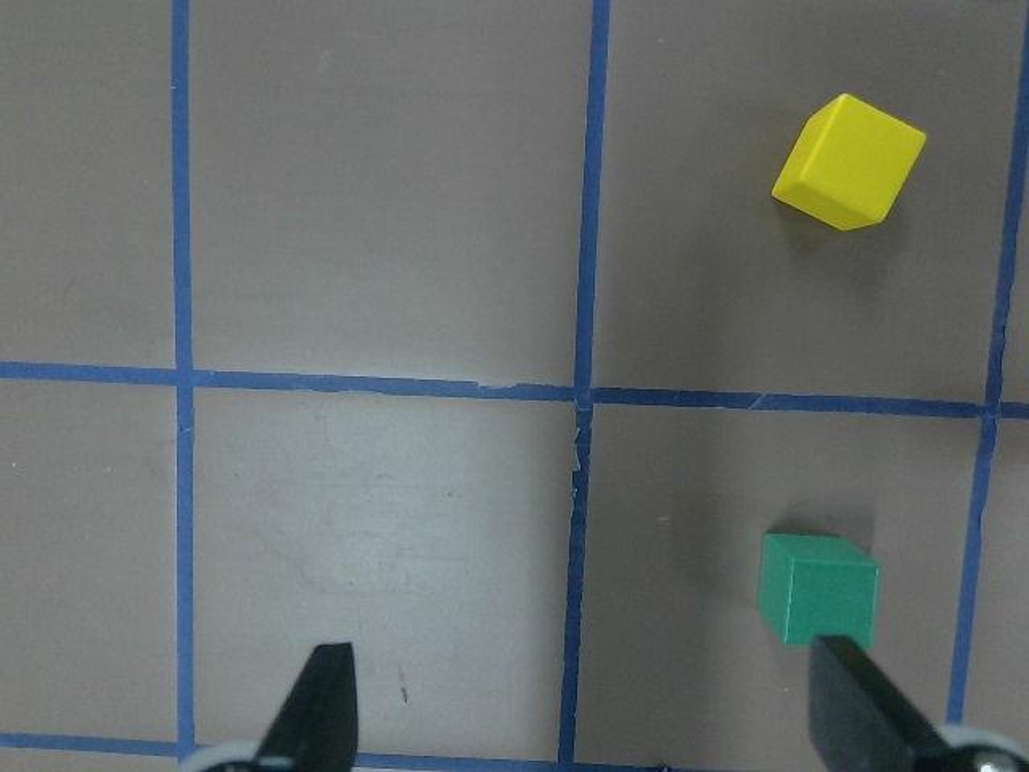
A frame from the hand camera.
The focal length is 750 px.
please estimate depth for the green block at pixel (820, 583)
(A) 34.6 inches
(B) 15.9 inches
(B) 15.9 inches
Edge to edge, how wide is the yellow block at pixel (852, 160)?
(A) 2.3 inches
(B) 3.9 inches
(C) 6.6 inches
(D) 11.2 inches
(A) 2.3 inches
